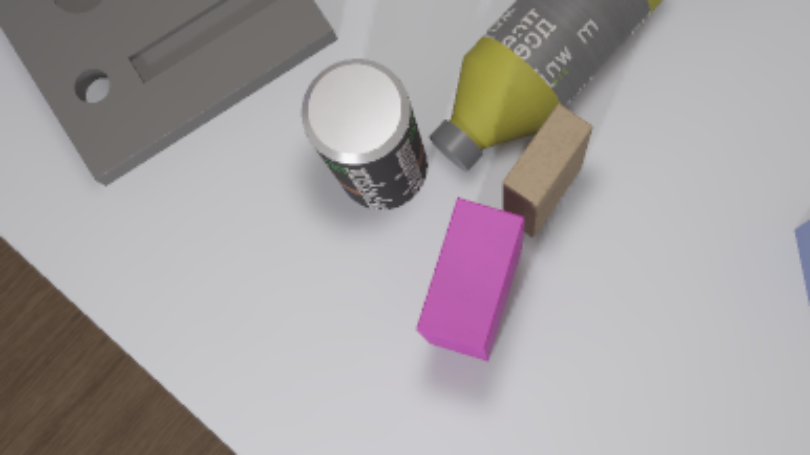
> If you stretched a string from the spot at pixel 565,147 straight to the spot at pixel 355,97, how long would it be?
0.108 m
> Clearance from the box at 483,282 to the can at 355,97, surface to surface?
0.035 m
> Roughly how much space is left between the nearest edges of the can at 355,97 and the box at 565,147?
0.051 m
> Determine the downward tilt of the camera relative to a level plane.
79 deg
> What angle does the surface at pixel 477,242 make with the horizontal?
0 deg
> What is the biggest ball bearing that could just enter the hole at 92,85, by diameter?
0.021 m
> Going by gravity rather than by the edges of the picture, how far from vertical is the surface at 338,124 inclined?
90 deg
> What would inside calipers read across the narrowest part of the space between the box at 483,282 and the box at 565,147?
0.008 m
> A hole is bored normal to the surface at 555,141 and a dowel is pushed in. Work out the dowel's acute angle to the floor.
90 deg
